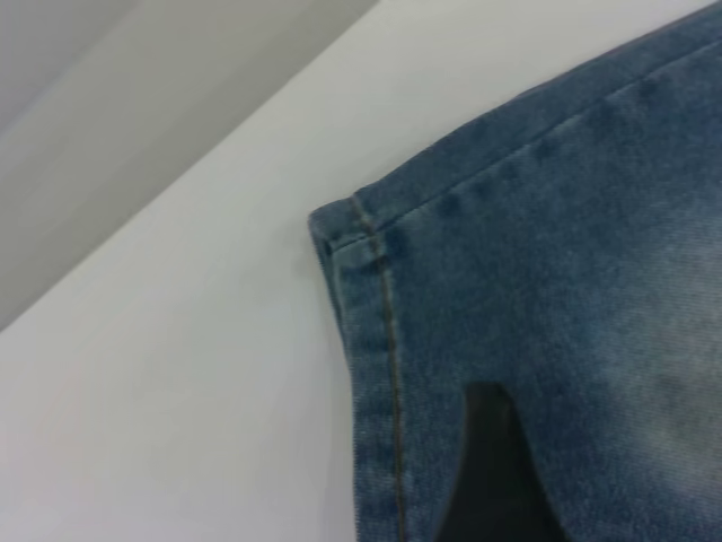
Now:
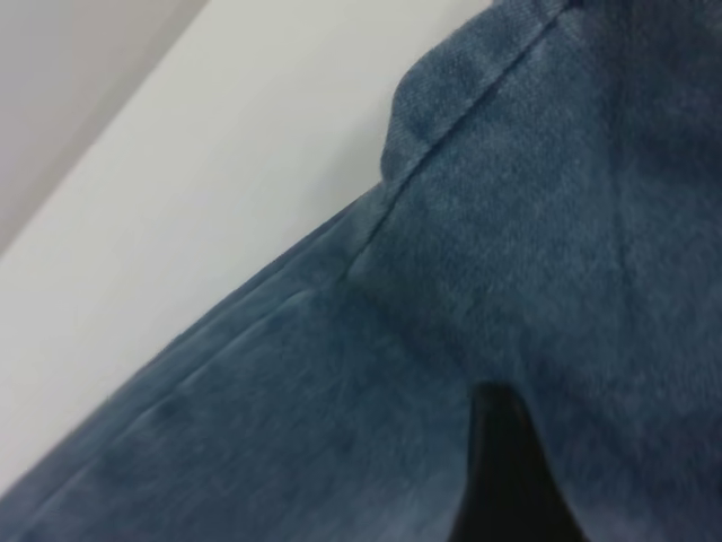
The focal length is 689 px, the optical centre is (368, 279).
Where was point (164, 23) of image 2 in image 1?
out of view
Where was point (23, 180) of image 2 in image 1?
out of view
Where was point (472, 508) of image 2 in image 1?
on the gripper
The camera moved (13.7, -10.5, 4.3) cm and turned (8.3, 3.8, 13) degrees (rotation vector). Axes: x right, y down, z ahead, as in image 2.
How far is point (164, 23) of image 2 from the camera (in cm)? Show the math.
Match in image 1: out of view, so can't triangulate
Estimated depth ≈ 29.4 cm
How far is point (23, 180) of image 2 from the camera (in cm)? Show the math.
Match in image 1: out of view, so can't triangulate
Estimated depth ≈ 28.4 cm
